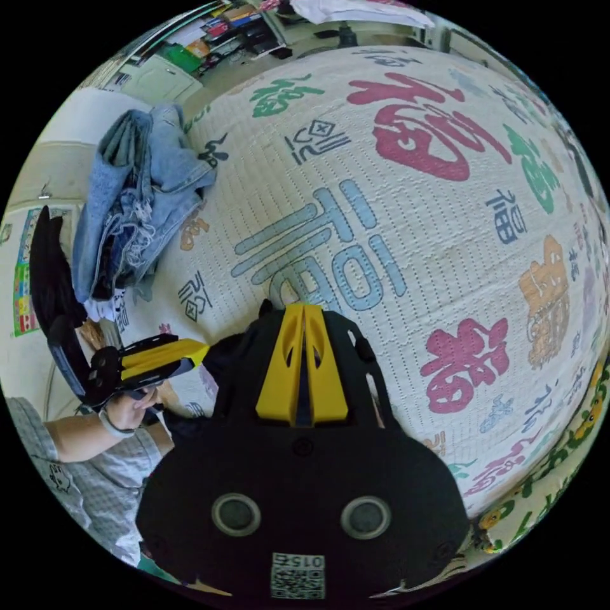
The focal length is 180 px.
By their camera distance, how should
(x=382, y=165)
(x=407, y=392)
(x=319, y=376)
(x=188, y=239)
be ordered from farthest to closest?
(x=188, y=239) > (x=407, y=392) > (x=382, y=165) > (x=319, y=376)

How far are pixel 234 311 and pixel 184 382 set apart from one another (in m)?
0.23

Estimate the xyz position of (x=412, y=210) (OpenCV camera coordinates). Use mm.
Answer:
(114, -104, 152)

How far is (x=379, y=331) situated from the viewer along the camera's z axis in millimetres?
185

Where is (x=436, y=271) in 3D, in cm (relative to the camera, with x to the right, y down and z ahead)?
(14.0, -4.0, 15.7)

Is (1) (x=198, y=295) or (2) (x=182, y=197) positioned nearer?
(2) (x=182, y=197)

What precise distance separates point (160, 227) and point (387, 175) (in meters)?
0.29

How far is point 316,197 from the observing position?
0.17 m

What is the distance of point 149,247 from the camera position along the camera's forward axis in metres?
0.20

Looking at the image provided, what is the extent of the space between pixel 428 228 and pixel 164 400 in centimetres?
64.0

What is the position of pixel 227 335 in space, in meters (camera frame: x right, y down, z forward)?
(-0.108, 0.037, 0.238)

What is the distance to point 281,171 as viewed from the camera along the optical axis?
17.8cm

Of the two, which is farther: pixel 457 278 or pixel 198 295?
pixel 198 295

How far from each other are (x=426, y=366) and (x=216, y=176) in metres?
0.37

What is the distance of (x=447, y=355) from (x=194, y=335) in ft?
1.19

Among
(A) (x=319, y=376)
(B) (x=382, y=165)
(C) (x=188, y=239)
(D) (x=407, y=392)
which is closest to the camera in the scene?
(A) (x=319, y=376)

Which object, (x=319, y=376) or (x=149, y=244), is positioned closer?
(x=319, y=376)

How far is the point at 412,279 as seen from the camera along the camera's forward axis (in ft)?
0.54

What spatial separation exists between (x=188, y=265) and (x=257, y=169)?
0.17 meters

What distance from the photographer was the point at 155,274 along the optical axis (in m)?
0.27

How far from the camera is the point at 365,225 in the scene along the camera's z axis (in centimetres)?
16.9

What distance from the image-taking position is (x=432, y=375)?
0.574ft

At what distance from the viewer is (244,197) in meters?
0.20
